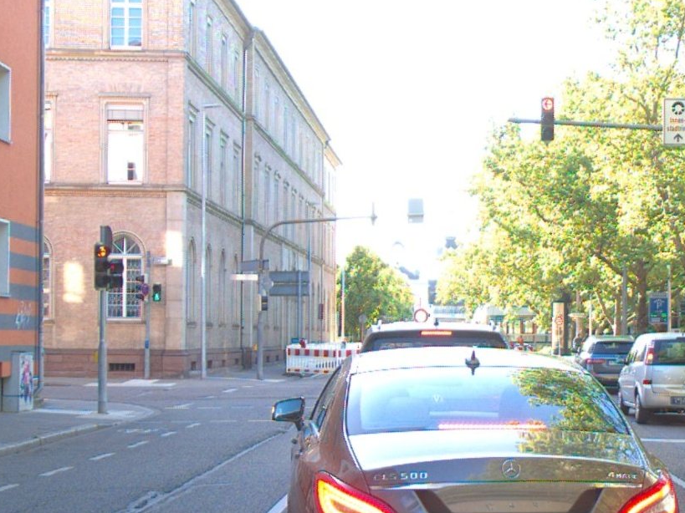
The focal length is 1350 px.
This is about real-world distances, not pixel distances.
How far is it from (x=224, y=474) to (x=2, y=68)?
1296cm

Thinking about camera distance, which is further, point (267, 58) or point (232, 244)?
point (267, 58)

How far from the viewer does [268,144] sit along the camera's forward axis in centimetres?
6326

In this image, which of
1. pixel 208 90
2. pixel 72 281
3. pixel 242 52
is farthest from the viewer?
pixel 242 52

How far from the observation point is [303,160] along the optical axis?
76861mm

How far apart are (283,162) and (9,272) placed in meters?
41.8

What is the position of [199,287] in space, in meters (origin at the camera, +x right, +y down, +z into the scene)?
(-4.92, 1.06, 47.66)

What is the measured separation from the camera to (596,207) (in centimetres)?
6471

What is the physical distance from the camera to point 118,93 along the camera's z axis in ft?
149

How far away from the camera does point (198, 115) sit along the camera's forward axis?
4786 centimetres

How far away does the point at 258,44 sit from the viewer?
58.7m

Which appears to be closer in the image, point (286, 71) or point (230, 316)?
point (230, 316)

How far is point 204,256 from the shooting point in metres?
45.2

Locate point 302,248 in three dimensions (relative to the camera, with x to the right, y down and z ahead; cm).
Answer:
(-220, -40, 7657)

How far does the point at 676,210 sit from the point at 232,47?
18833 mm

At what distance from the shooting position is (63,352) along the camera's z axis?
148 feet

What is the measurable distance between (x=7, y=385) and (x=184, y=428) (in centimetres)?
494

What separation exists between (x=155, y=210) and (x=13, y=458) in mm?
27363

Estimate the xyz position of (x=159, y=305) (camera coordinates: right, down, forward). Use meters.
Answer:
(-5.94, 1.53, 44.96)

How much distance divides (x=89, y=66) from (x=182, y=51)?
307 centimetres

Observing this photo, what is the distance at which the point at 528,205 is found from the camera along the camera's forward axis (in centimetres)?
7053

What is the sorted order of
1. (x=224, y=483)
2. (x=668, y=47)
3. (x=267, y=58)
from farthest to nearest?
1. (x=267, y=58)
2. (x=668, y=47)
3. (x=224, y=483)

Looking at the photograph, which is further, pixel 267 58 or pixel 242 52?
pixel 267 58
